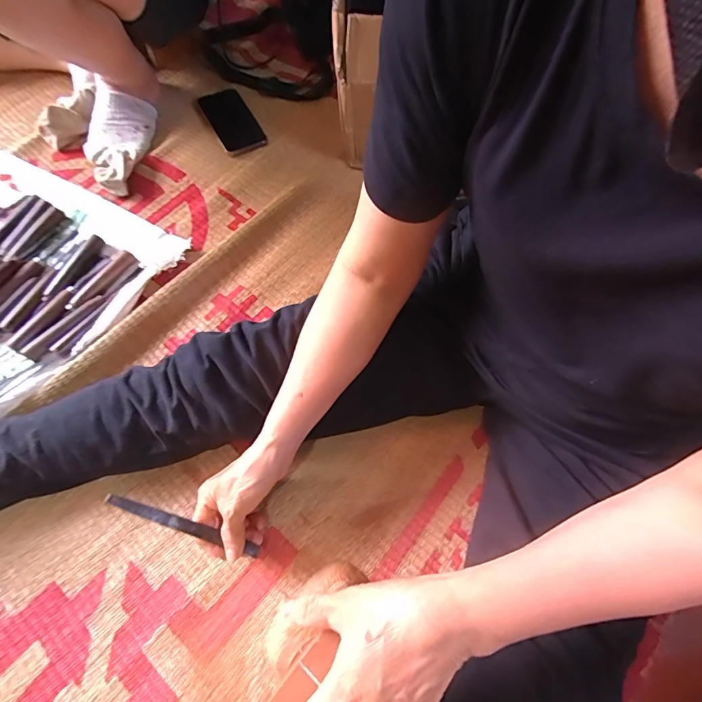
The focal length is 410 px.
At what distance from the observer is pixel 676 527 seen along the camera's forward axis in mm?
260

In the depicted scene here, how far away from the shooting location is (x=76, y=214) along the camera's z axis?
637 millimetres

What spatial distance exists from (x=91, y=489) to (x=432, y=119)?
0.521m

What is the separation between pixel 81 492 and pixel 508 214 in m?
0.533

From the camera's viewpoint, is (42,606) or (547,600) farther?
(42,606)

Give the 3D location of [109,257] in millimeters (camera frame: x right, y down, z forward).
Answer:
(-355, -137, 602)

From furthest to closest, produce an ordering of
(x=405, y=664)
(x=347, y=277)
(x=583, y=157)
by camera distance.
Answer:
(x=347, y=277) > (x=405, y=664) > (x=583, y=157)

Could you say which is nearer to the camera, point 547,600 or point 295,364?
point 547,600

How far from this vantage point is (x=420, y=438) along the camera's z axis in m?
0.520

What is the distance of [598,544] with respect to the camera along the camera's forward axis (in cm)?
26.9

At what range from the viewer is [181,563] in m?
0.457

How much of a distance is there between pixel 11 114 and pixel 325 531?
33.97 inches

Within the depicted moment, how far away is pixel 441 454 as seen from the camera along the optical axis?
0.517m

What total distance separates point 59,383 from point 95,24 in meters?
0.438

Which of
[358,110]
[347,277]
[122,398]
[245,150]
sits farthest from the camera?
[245,150]

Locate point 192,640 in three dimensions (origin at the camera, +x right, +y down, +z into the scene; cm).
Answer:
(-16.5, 30.1, 42.7)

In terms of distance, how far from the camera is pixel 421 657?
252 millimetres

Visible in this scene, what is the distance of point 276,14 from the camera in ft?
2.432

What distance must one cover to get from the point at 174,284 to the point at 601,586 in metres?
0.565

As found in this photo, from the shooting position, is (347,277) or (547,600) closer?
(547,600)

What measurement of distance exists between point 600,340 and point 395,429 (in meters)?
0.301

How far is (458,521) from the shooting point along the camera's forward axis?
482 mm

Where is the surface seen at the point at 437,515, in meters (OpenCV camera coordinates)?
(0.103, 0.196, 0.488)
